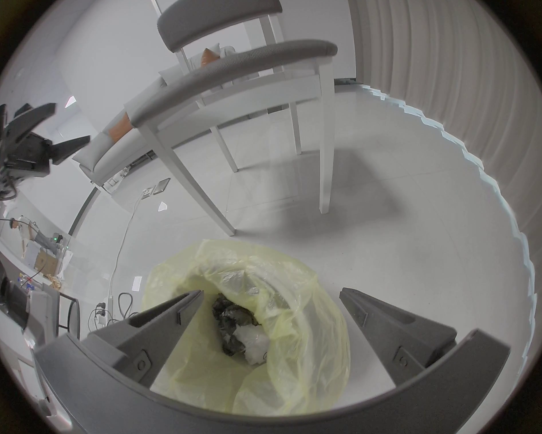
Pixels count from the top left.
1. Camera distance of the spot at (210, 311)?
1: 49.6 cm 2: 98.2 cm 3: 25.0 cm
3
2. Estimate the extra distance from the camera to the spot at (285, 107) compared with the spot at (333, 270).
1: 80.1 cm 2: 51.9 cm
1
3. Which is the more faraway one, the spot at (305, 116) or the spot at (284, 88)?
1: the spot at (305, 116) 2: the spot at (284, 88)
1
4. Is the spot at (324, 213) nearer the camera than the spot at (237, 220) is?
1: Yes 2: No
1
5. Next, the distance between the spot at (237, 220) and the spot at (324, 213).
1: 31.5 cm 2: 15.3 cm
1
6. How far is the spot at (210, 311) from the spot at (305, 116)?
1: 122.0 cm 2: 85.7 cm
1
